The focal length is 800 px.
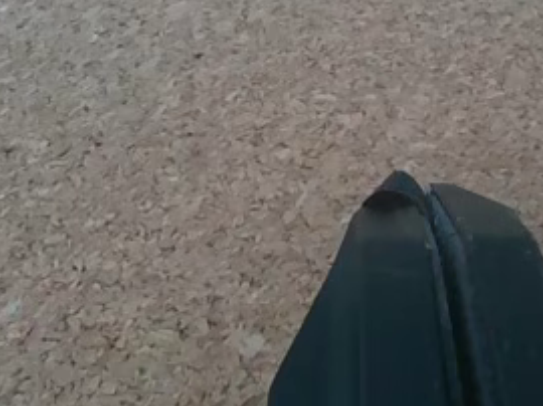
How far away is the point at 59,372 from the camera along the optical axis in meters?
0.107

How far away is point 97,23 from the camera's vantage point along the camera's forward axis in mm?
154

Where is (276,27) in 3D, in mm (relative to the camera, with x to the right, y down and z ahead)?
(1, -32, 143)

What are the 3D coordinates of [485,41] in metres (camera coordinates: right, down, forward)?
(0.037, -0.027, 0.131)

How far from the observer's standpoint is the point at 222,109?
0.132 metres

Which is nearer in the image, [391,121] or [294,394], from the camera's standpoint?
[294,394]

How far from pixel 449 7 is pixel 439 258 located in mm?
71

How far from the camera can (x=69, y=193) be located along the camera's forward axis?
0.127m

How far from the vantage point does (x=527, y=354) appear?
6.5 cm

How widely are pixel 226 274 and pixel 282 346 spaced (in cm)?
1.4

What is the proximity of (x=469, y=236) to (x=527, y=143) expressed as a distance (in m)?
0.040

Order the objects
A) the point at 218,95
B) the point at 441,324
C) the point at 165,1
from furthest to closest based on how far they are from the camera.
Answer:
the point at 165,1 > the point at 218,95 > the point at 441,324

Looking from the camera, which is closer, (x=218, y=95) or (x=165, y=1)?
(x=218, y=95)

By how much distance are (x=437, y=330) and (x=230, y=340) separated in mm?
41

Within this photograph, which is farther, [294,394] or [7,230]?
[7,230]

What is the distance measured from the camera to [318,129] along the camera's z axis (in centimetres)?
12.5

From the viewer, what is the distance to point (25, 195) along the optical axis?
128 mm

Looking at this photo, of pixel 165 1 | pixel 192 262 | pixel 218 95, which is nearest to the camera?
pixel 192 262

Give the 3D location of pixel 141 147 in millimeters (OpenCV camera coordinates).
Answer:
(-21, -9, 130)

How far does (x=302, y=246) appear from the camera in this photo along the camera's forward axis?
112 mm

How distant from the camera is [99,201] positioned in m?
0.124
